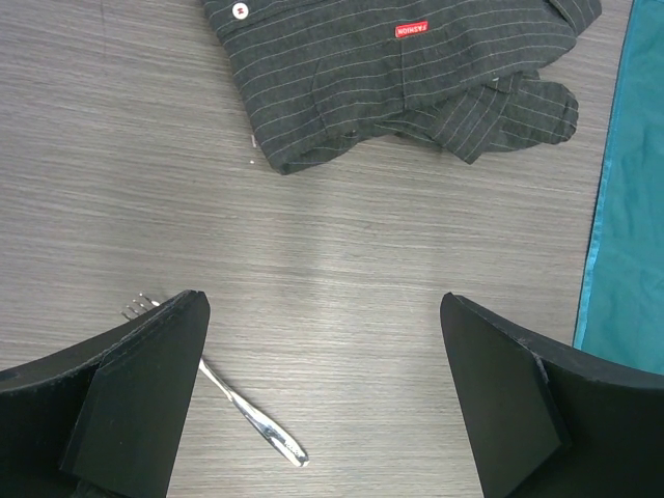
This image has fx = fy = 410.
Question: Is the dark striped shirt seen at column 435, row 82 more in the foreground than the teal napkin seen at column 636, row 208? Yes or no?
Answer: Yes.

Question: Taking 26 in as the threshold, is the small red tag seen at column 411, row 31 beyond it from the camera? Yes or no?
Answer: No.

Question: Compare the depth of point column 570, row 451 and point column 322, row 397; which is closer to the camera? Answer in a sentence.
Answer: Point column 570, row 451 is the nearer one.

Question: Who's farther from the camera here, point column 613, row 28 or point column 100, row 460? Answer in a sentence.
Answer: Point column 613, row 28, it's more distant.

